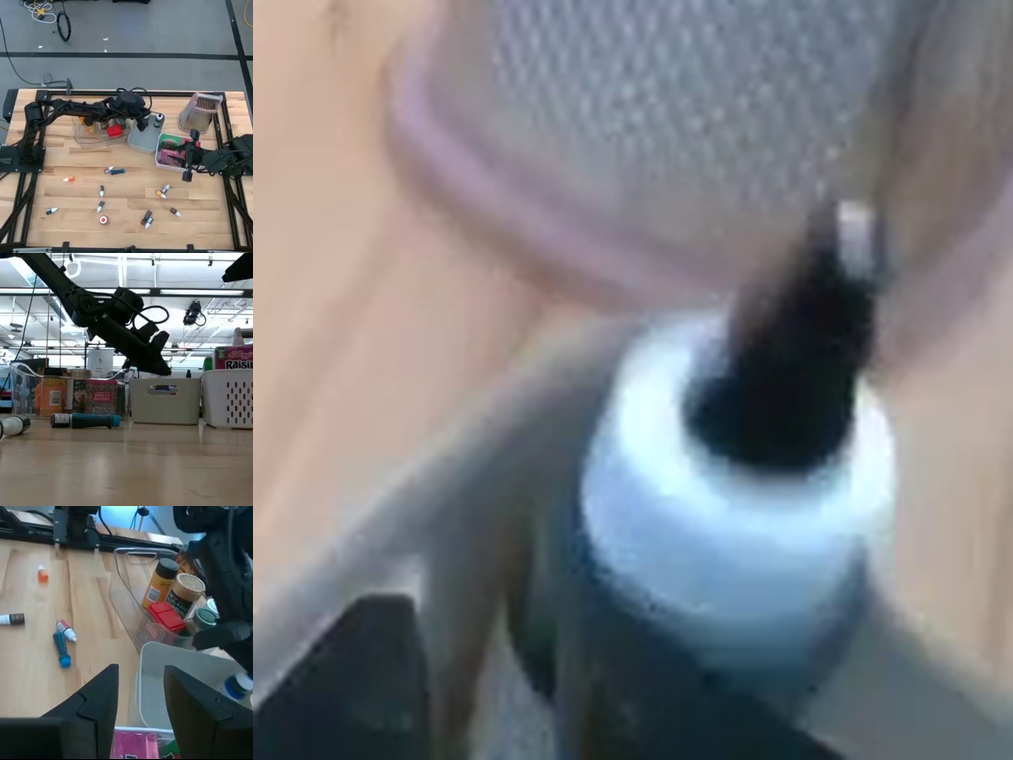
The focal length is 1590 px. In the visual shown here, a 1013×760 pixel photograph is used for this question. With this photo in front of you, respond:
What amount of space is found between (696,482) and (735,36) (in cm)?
14.1

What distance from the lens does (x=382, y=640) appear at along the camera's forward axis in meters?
0.097

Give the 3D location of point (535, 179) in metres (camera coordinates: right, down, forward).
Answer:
(-0.019, -0.037, 0.299)

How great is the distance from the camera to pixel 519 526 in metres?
0.162

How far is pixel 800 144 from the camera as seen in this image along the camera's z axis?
0.911 ft

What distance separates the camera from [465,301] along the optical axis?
289 mm

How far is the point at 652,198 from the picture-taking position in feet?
0.952

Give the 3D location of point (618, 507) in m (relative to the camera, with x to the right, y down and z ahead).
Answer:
(-0.002, 0.011, 0.144)

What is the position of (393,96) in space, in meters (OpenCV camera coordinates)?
(-0.049, -0.057, 0.315)

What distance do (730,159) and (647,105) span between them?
0.056ft

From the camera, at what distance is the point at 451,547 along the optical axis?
0.158 metres

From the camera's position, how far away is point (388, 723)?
84 mm

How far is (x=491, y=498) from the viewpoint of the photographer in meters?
0.161

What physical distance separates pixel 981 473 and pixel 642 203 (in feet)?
0.249

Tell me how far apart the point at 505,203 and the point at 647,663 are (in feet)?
0.700

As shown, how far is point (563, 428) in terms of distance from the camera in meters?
0.167
